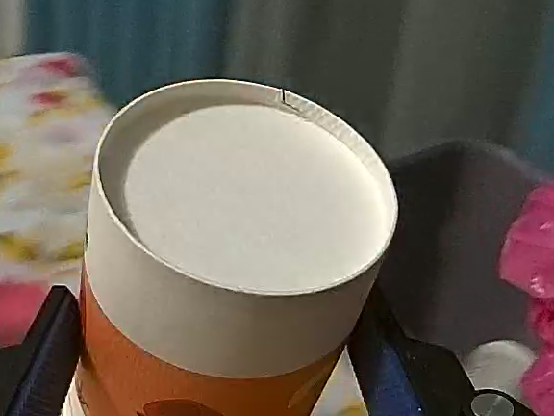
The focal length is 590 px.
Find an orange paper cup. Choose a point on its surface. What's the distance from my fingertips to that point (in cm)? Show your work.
Where the fingertips would meet: pixel (212, 306), depth ≈ 13.1 cm
Orange paper cup: pixel (239, 214), depth ≈ 9.5 cm
Ahead = object depth - fingertip depth = 9.5 - 13.1 = -3.6 cm
Right of the fingertips ≈ 0.5 cm
Down from the fingertips ≈ -2.5 cm
Total distance = sqrt(ahead^2 + right^2 + down^2) = sqrt((-3.6)^2 + 0.5^2 + (-2.5)^2) = 4.4 cm
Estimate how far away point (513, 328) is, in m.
0.418
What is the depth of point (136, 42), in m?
0.794
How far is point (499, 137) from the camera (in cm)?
43.4
